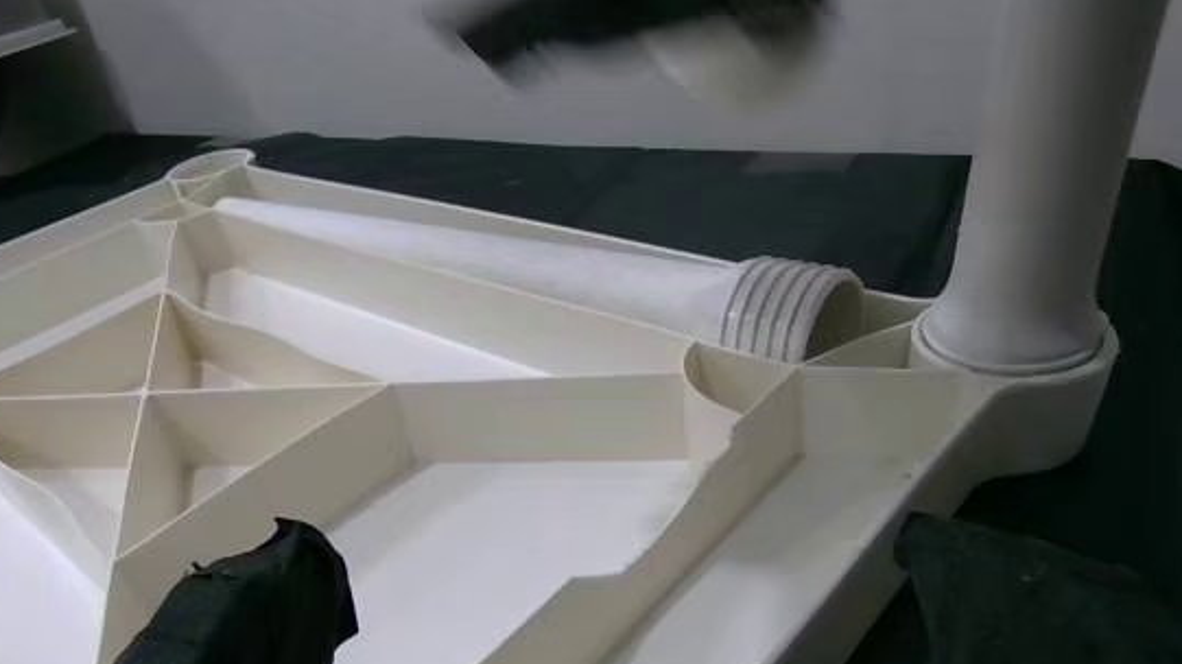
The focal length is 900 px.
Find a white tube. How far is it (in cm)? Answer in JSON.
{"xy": [1014, 311], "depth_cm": 25.1}
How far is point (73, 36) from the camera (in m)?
0.738
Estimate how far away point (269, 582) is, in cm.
8.3
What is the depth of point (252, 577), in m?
0.083
